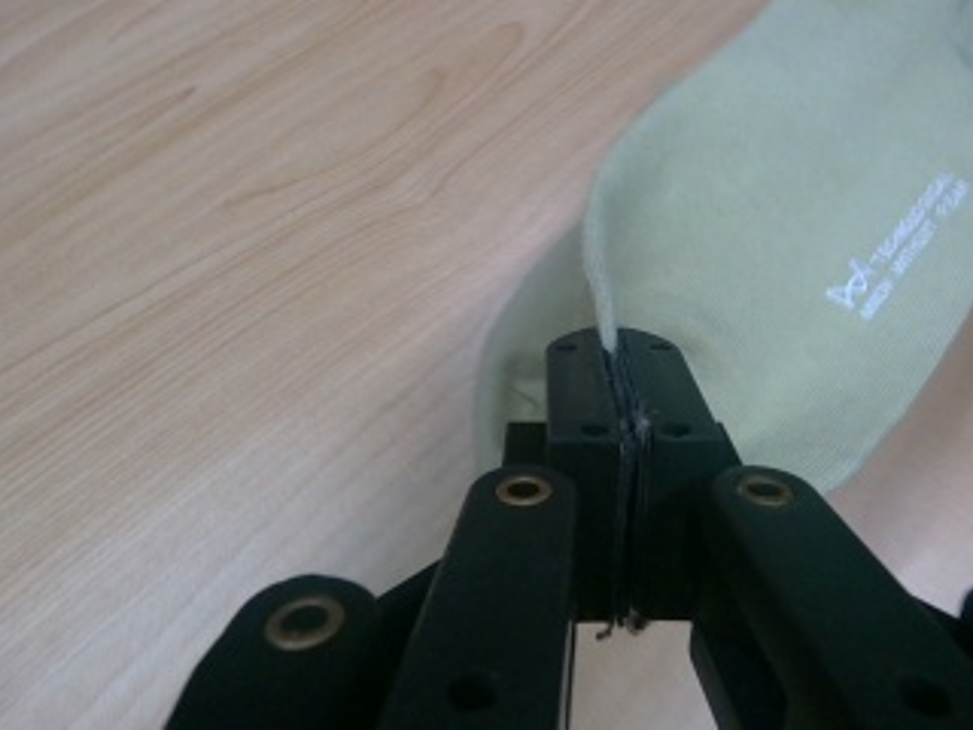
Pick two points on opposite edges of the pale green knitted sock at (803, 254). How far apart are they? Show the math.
Real size ≈ 7.7 cm
Edges: (631, 134), (943, 351)
Size in the image = √((943 − 631)² + (351 − 134)²) = 380 px
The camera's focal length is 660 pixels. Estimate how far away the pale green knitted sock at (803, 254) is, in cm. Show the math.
Distance = focal length × real size ÷ size in the image = 660 × 7.7 ÷ 380 = 13.4 cm
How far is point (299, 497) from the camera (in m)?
0.18
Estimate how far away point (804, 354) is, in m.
0.13
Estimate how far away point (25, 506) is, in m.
0.18
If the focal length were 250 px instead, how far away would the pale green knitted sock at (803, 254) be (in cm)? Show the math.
Distance = focal length × real size ÷ size in the image = 250 × 7.7 ÷ 380 = 5.1 cm
